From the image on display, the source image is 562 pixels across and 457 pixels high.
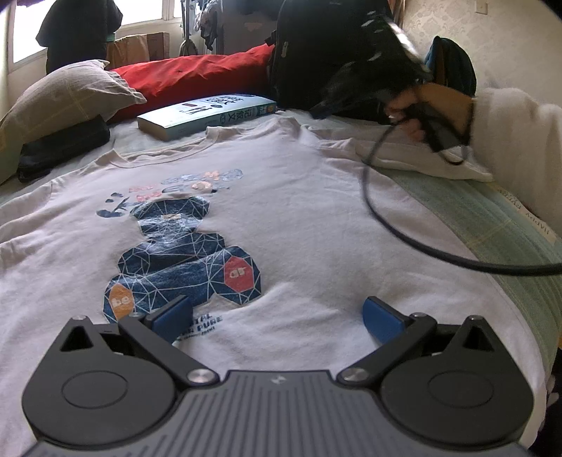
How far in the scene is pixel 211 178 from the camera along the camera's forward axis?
0.831ft

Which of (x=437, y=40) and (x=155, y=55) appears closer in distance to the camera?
(x=437, y=40)

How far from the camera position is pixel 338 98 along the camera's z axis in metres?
0.293

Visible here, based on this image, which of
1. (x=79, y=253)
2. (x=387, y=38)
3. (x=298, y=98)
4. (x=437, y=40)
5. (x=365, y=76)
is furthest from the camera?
(x=437, y=40)

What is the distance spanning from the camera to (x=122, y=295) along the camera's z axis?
13.8cm

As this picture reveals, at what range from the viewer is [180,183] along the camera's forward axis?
24.7 centimetres

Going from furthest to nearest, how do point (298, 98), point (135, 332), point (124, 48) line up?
point (124, 48) → point (298, 98) → point (135, 332)

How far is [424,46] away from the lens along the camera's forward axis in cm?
118.7

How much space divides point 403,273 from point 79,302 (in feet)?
0.709

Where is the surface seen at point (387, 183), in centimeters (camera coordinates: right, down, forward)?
(11.2, -5.5, 24.9)

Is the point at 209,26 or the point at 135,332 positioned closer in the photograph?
the point at 135,332

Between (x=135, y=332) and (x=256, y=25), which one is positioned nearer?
(x=135, y=332)

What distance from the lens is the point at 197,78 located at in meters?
0.603

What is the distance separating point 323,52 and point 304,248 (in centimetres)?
57.2

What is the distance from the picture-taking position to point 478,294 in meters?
0.149

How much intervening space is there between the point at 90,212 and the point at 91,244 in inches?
2.24

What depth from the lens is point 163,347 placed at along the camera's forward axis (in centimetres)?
7.1

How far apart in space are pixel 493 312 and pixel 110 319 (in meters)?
0.256

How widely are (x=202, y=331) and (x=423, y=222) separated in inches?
7.56

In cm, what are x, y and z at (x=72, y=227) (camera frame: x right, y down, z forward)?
(-19.0, -0.9, 18.7)

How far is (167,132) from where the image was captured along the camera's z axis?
1.278ft

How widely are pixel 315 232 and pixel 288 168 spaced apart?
108 mm

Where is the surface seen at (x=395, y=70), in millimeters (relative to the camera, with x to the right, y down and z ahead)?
(135, -191, 234)
